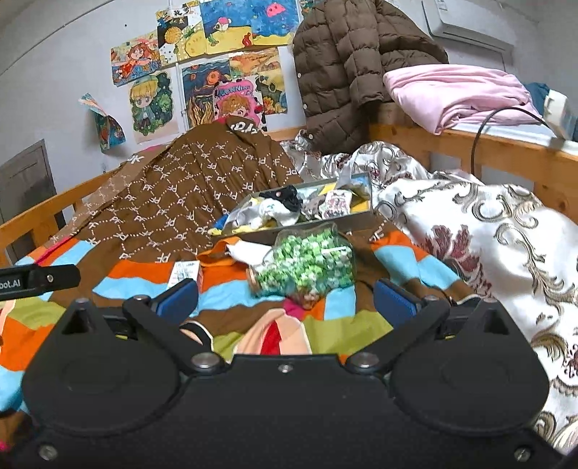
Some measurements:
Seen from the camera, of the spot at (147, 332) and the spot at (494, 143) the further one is the spot at (494, 143).
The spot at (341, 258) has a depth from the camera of 18.9 in.
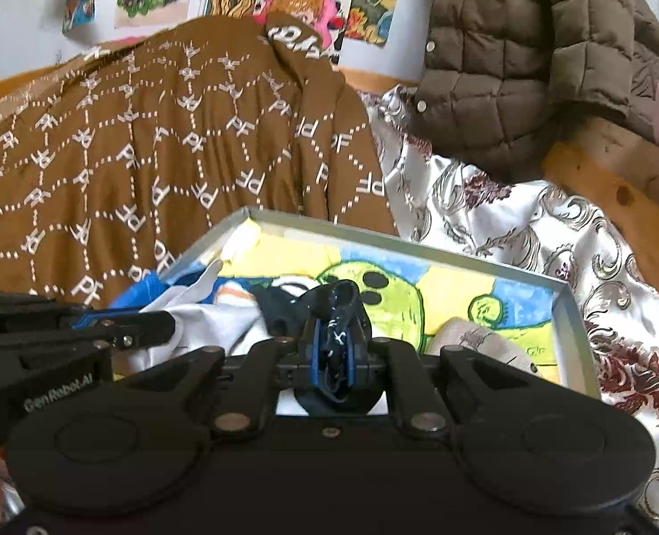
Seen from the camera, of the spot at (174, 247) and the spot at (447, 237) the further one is the spot at (447, 237).
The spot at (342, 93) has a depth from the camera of 13.6 in.
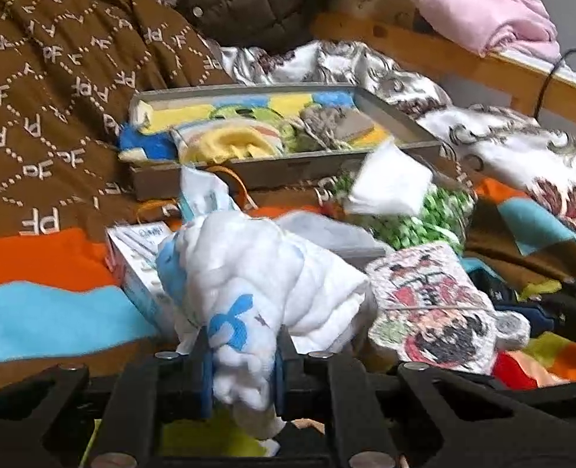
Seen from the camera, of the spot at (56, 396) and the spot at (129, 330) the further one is the spot at (129, 330).
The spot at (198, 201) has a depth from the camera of 13.0 in.
